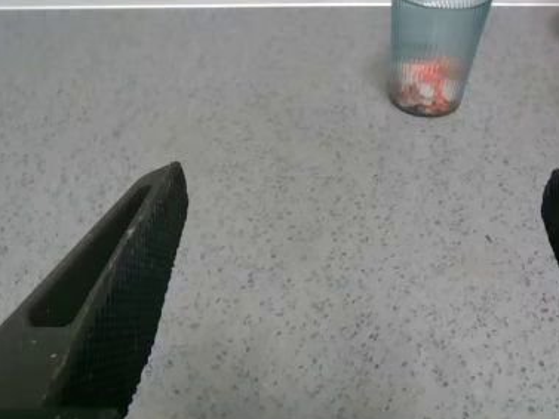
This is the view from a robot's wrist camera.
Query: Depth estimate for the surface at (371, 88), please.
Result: 0.484 m
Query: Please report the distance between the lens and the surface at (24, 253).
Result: 0.363 m
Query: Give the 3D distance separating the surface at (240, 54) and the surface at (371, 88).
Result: 0.162 m
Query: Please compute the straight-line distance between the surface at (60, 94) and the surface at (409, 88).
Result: 0.355 m
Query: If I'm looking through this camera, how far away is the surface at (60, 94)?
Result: 0.512 m
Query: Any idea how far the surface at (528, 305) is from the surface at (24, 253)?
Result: 0.353 m
